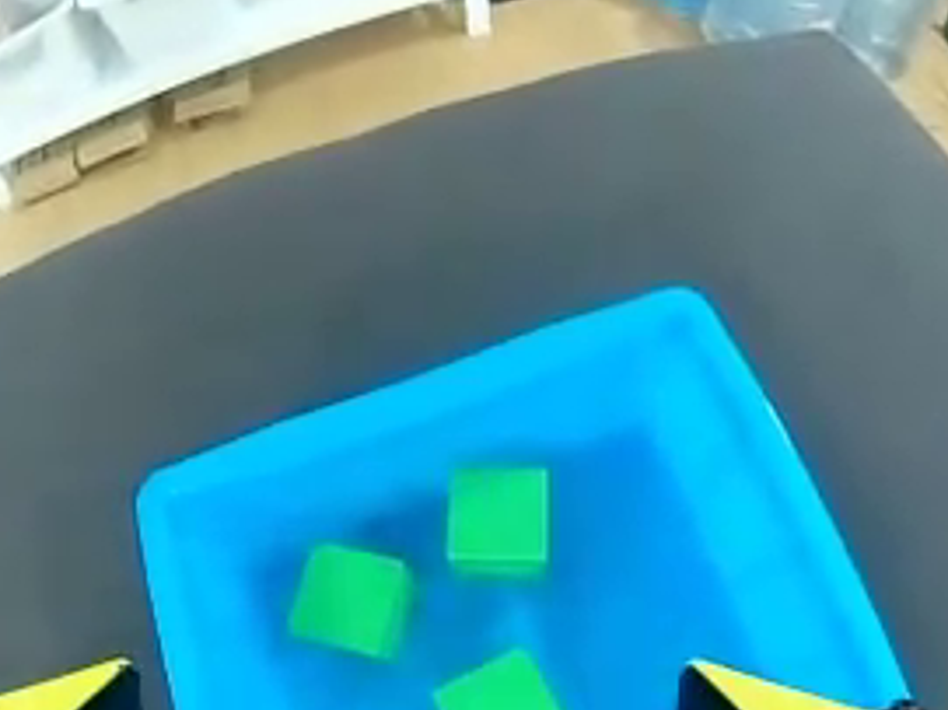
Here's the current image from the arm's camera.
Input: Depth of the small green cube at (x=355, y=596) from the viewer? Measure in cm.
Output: 21.4
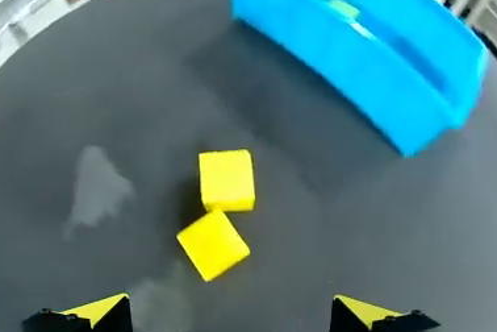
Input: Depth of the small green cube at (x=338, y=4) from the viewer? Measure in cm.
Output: 21.0
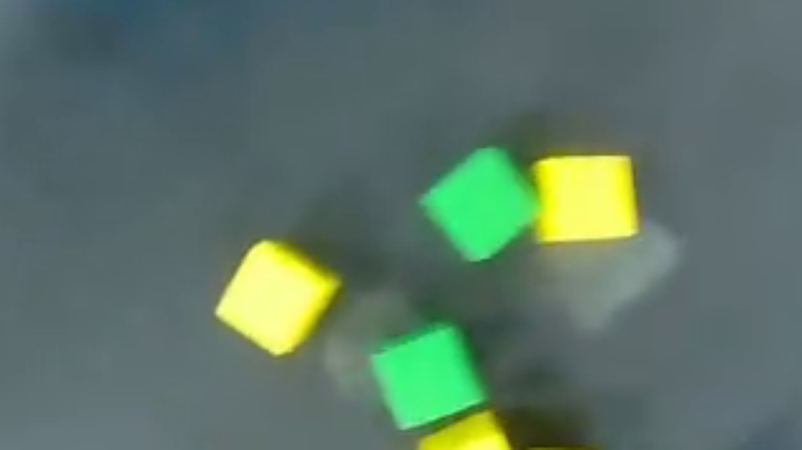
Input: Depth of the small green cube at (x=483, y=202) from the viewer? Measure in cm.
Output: 17.8
